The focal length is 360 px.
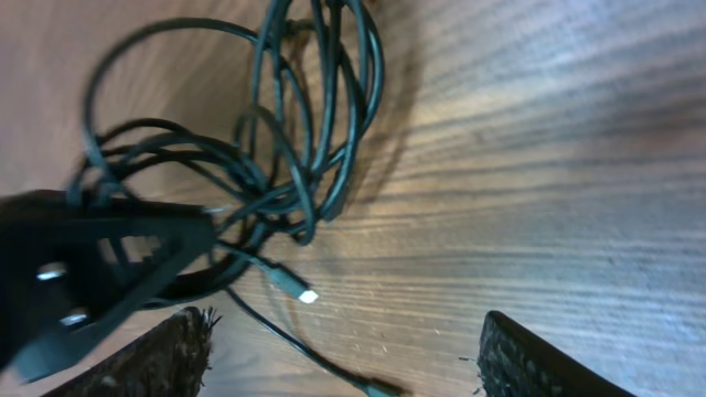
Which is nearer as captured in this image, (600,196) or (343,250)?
(600,196)

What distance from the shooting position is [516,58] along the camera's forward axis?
13.3 cm

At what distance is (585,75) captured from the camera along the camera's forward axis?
0.401 ft

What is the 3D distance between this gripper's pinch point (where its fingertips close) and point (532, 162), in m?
0.098

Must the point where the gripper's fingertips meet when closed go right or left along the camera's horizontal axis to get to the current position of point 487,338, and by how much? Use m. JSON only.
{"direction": "right", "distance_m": 0.036}

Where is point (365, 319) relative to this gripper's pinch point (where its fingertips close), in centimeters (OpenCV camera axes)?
(1.0, 4.1, 12.6)

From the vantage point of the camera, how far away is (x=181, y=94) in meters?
0.270

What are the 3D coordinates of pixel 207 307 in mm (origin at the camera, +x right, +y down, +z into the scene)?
(-138, 107, 346)

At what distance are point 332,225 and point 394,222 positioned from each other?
43 millimetres

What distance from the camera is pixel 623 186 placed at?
0.125 m

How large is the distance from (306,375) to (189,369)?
220 mm

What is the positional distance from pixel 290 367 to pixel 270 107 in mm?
206

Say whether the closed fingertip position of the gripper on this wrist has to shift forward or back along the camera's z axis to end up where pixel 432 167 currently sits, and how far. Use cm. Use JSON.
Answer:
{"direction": "forward", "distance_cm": 7.1}

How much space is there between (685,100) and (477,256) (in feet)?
0.300

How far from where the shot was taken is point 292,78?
197 mm

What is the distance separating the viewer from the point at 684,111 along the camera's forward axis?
0.362ft

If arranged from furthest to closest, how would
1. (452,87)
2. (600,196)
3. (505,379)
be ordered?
1. (452,87)
2. (600,196)
3. (505,379)

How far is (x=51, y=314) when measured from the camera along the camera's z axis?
5.39 inches

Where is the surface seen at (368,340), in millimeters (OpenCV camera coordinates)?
(12, 90, 224)

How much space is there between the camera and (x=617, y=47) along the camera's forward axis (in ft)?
0.378

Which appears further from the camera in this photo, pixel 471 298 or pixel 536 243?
pixel 471 298

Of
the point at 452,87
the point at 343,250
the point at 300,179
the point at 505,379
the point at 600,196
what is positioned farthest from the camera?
the point at 343,250

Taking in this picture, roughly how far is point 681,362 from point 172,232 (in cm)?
21.0

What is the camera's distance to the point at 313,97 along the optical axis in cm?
19.6

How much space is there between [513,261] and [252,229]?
14.3 centimetres

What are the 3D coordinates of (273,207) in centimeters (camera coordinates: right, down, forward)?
(-4.2, 0.6, 19.7)
